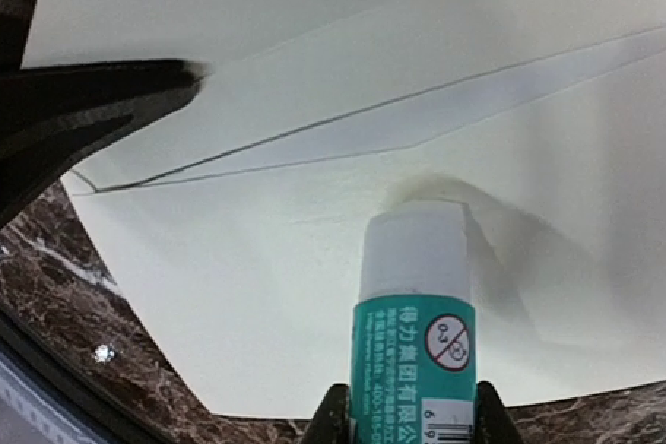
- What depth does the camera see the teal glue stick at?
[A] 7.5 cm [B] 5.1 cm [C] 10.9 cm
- A
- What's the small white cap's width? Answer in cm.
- 1.9 cm
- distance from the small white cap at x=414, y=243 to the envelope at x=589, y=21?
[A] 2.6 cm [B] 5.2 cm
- B
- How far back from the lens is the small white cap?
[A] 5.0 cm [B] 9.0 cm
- B
